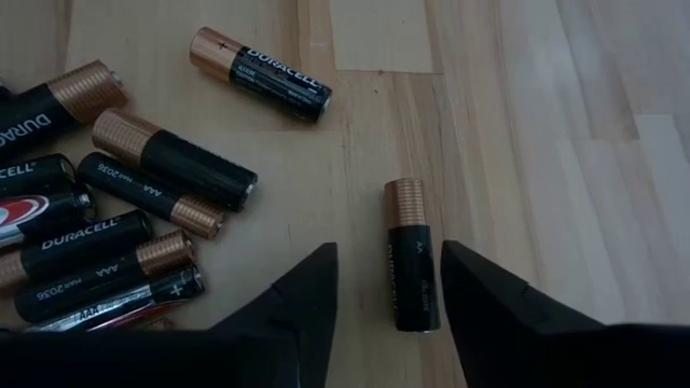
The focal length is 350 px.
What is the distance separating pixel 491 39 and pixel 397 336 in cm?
13.2

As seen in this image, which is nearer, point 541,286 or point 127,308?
point 127,308

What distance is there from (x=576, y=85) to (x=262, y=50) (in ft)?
0.456

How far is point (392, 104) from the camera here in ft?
0.452

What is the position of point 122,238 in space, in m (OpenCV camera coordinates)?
(-0.065, 0.012, 0.100)

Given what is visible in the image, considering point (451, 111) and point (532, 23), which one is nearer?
point (451, 111)

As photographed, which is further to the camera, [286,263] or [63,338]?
[286,263]

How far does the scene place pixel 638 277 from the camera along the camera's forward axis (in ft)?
0.456

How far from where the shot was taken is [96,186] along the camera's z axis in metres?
0.104

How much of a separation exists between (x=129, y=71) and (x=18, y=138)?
3.8cm

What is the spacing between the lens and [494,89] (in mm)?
149

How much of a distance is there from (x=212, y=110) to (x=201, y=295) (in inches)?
2.46

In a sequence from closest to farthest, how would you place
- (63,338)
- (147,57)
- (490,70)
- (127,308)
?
(63,338) < (127,308) < (147,57) < (490,70)

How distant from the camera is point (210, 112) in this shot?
4.82 inches

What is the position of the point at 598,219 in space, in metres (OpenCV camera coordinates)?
(0.102, 0.009, 0.142)

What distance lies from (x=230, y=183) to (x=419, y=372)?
85 mm

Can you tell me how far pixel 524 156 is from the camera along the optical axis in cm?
14.3

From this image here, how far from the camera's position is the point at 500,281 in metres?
0.076

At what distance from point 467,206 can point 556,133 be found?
0.057 metres

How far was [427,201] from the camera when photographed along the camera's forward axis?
0.425ft

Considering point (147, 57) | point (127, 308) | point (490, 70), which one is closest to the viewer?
point (127, 308)

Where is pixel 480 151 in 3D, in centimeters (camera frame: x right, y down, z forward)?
(5.2, -1.8, 14.0)

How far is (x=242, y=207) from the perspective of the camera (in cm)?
10.8
